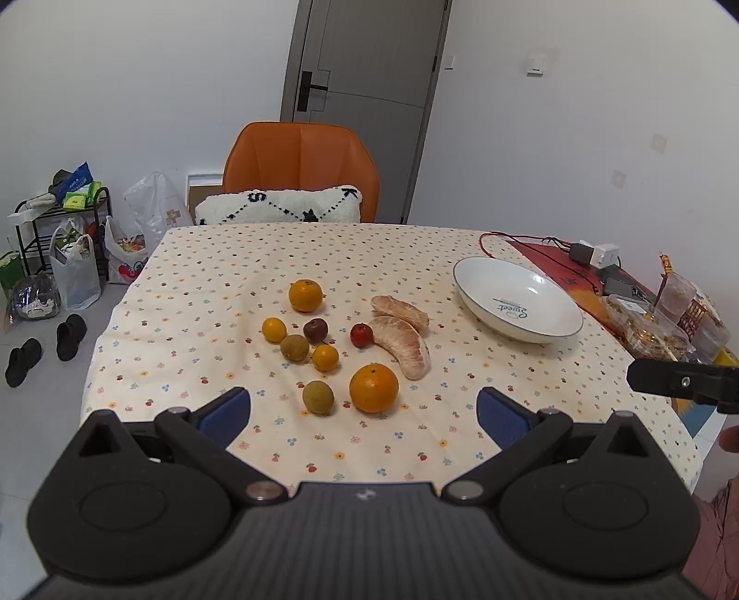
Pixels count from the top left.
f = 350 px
Between point column 285, row 260 and point column 584, row 429, how far is it in cm?
=> about 46.9 cm
Camera-to-point column 584, row 429 range in cm?
=> about 8.0 cm
Does point column 489, row 344 lie farther from the camera than point column 291, row 477? Return a boolean.
=> true
Find the distance between point column 197, row 99 and the camera. [cm]
=> about 141.8 cm
Which one is less deep in the scene, point column 592, row 62 or point column 285, row 260?
=> point column 285, row 260
